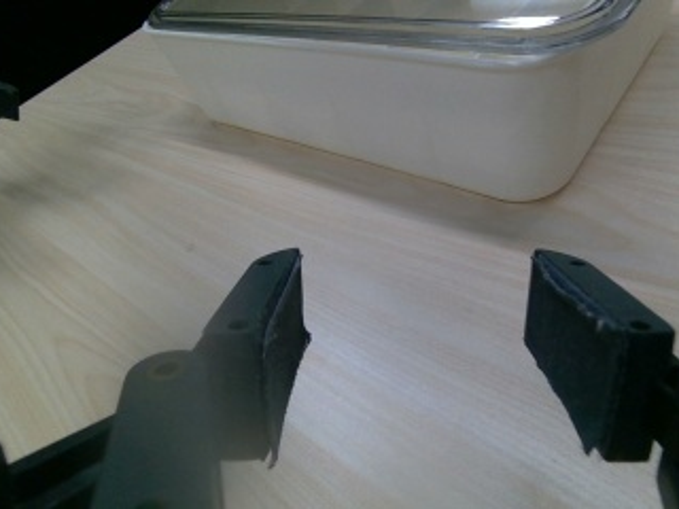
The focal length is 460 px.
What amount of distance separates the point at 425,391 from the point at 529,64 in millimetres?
121

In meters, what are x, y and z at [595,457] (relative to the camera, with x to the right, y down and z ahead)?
(0.079, 0.063, 0.136)

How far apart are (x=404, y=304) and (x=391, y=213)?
0.06 m

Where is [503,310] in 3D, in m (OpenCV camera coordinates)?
(0.066, 0.023, 0.180)

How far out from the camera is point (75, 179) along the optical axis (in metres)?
0.38

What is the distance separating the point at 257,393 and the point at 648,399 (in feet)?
0.20

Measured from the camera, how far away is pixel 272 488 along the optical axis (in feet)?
0.54

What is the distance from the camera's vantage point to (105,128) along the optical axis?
42.5 centimetres

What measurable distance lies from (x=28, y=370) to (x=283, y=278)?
22.3 centimetres

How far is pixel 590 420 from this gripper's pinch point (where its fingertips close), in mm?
49

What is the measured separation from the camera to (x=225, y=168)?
314mm

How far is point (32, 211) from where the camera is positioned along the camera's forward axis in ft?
1.19

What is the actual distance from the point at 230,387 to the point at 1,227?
1.228 ft

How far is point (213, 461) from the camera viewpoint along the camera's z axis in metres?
0.05

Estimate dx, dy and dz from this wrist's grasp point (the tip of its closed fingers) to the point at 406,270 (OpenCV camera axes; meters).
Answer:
(0.013, 0.001, 0.098)

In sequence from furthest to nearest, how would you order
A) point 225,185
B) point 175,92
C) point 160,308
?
point 175,92 > point 225,185 > point 160,308

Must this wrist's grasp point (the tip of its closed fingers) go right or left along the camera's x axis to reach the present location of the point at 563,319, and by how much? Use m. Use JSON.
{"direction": "right", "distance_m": 0.024}

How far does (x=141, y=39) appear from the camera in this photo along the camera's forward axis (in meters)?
0.57

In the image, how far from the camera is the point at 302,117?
268 mm

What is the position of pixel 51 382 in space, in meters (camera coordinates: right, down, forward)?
(-0.140, 0.063, 0.235)

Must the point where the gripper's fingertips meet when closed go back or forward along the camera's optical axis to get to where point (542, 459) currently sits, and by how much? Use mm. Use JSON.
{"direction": "forward", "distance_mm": 30}

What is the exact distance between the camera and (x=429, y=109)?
0.648ft

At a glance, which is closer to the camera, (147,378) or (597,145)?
(147,378)

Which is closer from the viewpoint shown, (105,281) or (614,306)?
(614,306)

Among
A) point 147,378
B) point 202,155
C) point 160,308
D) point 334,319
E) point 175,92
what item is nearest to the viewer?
point 147,378

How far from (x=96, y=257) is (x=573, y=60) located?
10.98 inches

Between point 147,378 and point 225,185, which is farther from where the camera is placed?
point 225,185
